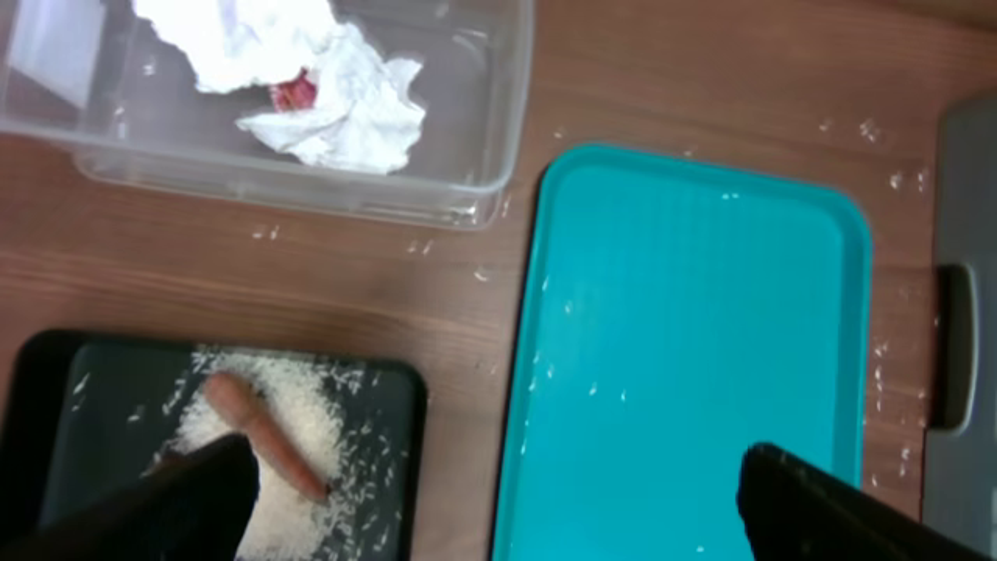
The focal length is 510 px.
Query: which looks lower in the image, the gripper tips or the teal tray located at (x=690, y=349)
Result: the gripper tips
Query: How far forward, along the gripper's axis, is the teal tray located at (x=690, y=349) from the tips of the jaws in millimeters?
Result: 289 mm
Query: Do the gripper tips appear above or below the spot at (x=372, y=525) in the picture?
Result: above
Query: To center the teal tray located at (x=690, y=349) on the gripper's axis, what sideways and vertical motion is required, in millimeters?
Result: right 162 mm and down 167 mm
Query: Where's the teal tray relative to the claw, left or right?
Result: right
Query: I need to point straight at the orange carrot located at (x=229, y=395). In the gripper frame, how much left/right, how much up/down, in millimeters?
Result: left 188 mm and down 154 mm
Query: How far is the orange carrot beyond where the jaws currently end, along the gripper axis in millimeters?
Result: 210 mm
